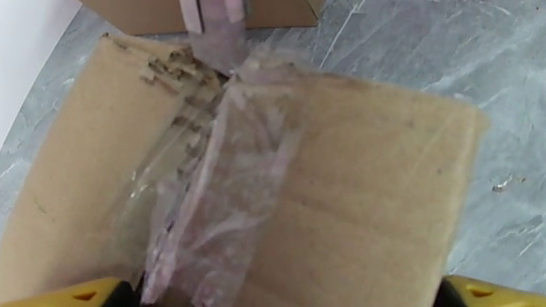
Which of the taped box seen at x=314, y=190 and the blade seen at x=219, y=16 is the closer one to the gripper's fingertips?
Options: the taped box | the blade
the taped box
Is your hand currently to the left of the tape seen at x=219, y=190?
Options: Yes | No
No
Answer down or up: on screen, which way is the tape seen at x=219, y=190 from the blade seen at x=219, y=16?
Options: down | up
down
